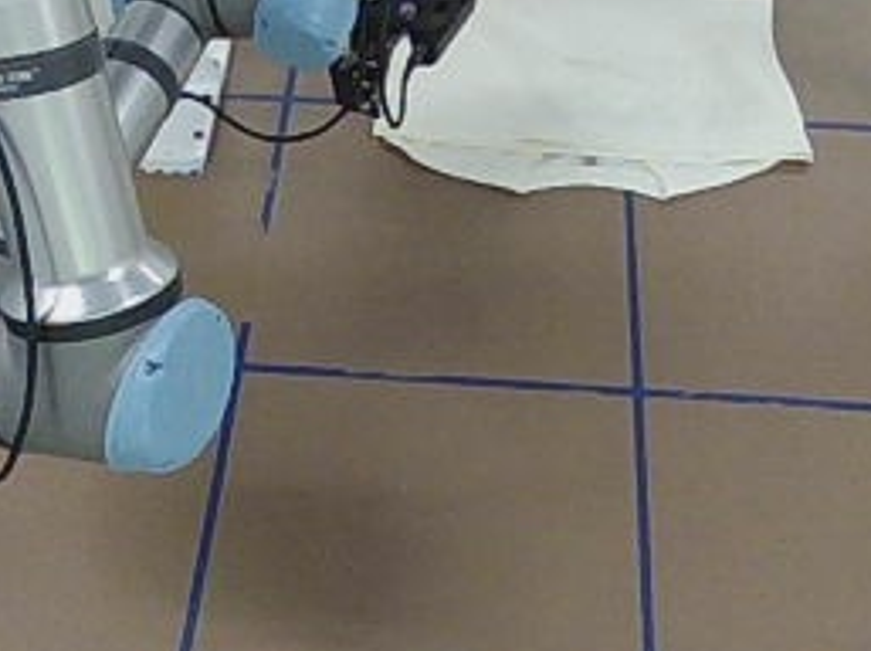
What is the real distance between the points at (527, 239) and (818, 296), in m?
0.312
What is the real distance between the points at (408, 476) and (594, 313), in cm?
28.0
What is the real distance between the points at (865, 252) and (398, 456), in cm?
56.8
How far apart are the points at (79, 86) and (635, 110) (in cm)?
88.8
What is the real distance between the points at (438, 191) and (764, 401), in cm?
42.7
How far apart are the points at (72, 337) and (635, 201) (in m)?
0.801
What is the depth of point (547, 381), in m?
1.245
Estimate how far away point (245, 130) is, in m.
1.444
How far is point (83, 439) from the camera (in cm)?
80.0
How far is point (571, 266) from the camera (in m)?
1.336
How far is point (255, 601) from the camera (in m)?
1.106
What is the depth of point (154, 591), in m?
1.113
